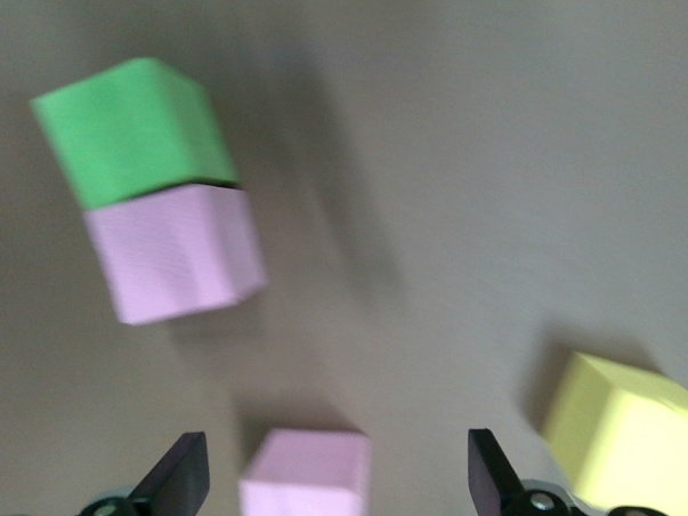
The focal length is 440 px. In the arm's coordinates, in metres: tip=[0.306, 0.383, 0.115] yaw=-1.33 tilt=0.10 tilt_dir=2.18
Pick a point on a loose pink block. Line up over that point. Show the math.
Loose pink block: pixel (306, 489)
Going straight down, the gripper lands at: (367, 340)
Error right in the picture ~ -0.028 m
Error up in the picture ~ -0.065 m
Picture right, in the arm's axes = (cos(yaw), sin(yaw)) = (cos(-1.33), sin(-1.33)) = (0.238, -0.971)
Picture up, in the arm's axes = (-sin(yaw), cos(yaw)) = (0.971, 0.238)
Move = error right * picture right + error up * picture up = -0.028 * (0.238, -0.971) + (-0.065) * (0.971, 0.238) = (-0.070, 0.012) m
New position = tip + move = (0.306, 0.383) + (-0.070, 0.012) = (0.236, 0.395) m
Distance to move = sqrt((-0.070)**2 + 0.012**2) = 0.071 m
Already lined up (within 0.02 m)? 0.071 >= 0.02, so no
